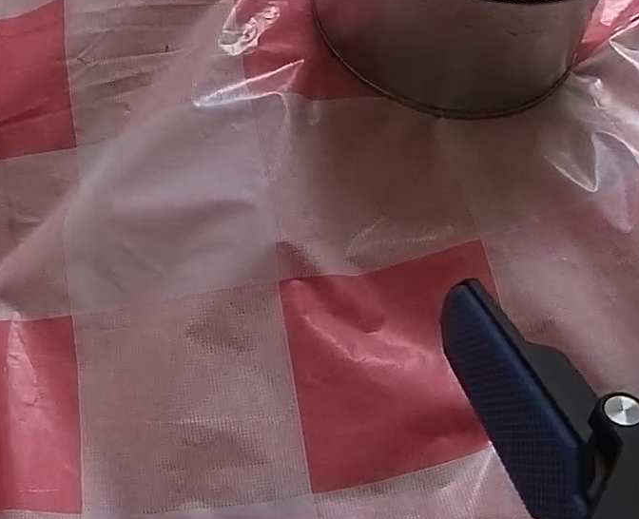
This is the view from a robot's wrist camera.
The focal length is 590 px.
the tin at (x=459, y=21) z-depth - 5.5 inches
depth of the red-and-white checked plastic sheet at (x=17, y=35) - 6.5 inches
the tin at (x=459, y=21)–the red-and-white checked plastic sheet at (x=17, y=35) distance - 5.6 inches
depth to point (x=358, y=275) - 6.0 inches
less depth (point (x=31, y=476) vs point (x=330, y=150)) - Point (x=31, y=476)
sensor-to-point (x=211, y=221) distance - 6.1 inches
